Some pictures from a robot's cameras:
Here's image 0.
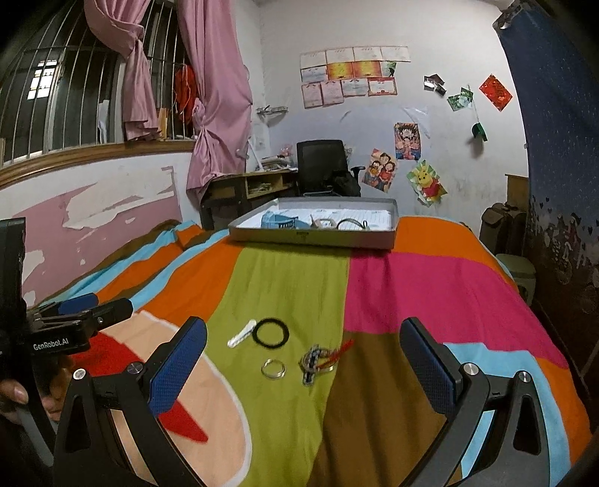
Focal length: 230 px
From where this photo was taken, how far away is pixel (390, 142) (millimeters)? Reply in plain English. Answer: The camera depth at pixel (390, 142) is 1851 mm.
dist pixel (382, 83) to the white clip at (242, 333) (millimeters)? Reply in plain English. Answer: Taking depth into account, pixel (382, 83) and the white clip at (242, 333) are 2336 mm apart.
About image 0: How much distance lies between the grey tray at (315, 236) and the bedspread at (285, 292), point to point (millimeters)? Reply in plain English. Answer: The actual distance between the grey tray at (315, 236) and the bedspread at (285, 292) is close to 110 mm.
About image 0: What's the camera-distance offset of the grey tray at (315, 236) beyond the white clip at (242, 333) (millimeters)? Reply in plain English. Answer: The grey tray at (315, 236) sits deeper in the scene than the white clip at (242, 333), by 83 mm.
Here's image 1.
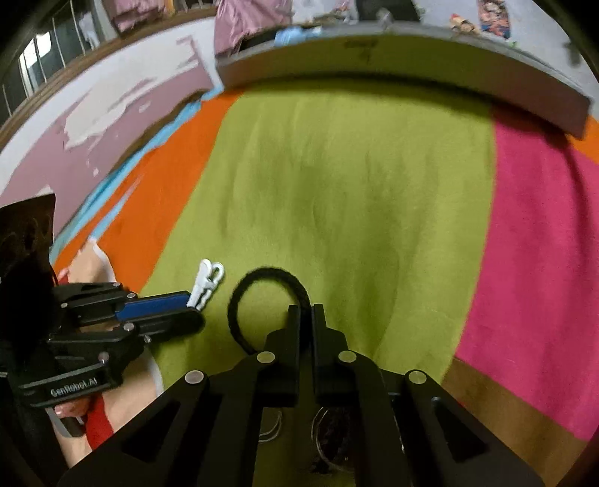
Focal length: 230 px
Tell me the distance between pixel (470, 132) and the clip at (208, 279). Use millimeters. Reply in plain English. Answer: The vector from pixel (470, 132) to the clip at (208, 279) has a length of 172 mm.
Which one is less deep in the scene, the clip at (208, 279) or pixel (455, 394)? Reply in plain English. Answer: Looking at the clip at (208, 279) and pixel (455, 394), what sits nearer the lens is pixel (455, 394).
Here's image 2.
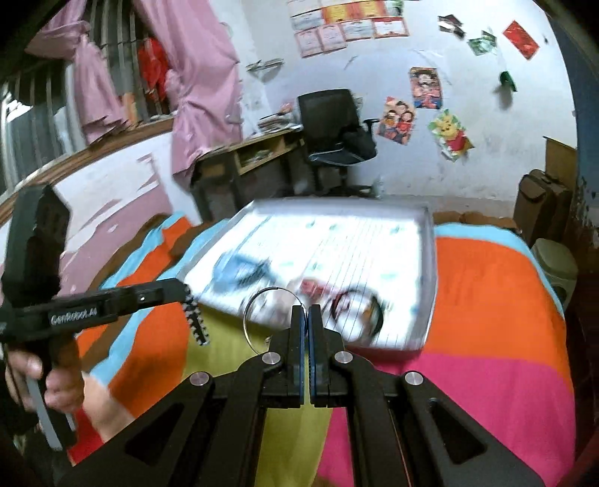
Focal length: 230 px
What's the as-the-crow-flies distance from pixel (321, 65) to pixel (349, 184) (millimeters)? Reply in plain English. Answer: The real-world distance between pixel (321, 65) and pixel (349, 184) is approximately 1122 mm.
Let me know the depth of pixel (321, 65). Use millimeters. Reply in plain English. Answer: Pixel (321, 65) appears at a camera distance of 1446 mm.
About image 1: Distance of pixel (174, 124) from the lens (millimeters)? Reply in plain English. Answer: Pixel (174, 124) has a depth from the camera of 666 mm.
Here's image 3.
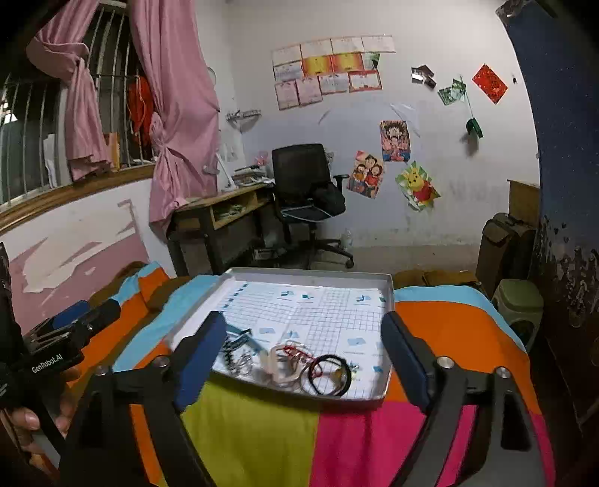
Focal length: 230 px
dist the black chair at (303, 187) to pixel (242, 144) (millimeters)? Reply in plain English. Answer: The direct distance between the black chair at (303, 187) and pixel (242, 144) works out to 841 mm.
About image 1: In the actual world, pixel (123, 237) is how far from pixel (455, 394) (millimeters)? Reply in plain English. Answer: The segment joining pixel (123, 237) and pixel (455, 394) has a length of 289 mm.
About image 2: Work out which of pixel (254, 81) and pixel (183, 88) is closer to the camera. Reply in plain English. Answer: From the camera's viewpoint, the closer of pixel (254, 81) and pixel (183, 88) is pixel (183, 88).
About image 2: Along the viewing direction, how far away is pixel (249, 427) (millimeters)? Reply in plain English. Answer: The estimated depth of pixel (249, 427) from the camera is 47 mm.
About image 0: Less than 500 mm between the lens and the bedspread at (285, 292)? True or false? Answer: True.
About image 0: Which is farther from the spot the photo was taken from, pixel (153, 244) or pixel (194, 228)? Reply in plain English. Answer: Between pixel (153, 244) and pixel (194, 228), the greater distance from the camera belongs to pixel (194, 228).
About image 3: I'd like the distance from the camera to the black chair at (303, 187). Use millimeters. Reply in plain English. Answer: The camera depth at the black chair at (303, 187) is 1736 mm.
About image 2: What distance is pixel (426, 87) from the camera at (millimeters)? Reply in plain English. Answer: The distance between the lens and pixel (426, 87) is 1240 mm.
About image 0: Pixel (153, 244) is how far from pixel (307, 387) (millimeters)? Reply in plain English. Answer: The 3D distance between pixel (307, 387) and pixel (153, 244) comes to 995 mm.
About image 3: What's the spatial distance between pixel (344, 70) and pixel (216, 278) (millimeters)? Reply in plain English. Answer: The segment joining pixel (344, 70) and pixel (216, 278) has a length of 1926 mm.
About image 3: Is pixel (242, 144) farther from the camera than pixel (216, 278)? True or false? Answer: True.
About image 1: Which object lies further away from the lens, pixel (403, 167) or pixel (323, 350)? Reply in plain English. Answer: Of the pair pixel (403, 167) and pixel (323, 350), the one farther out is pixel (403, 167).
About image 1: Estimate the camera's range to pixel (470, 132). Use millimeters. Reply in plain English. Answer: Looking through the camera, pixel (470, 132) is about 87 mm away.
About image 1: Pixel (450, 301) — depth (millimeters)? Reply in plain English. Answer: The distance between the camera and pixel (450, 301) comes out to 85 mm.
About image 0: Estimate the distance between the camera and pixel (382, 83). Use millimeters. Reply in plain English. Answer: Looking through the camera, pixel (382, 83) is about 1648 mm away.
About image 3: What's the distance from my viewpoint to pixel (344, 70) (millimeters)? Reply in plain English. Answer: The camera is separated from pixel (344, 70) by 1496 mm.
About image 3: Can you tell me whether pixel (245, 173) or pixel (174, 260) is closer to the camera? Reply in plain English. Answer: Comparing pixel (245, 173) with pixel (174, 260), the nearer to the camera is pixel (174, 260).
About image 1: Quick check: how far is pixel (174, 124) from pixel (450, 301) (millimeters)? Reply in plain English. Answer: Pixel (174, 124) and pixel (450, 301) sit about 936 mm from each other.
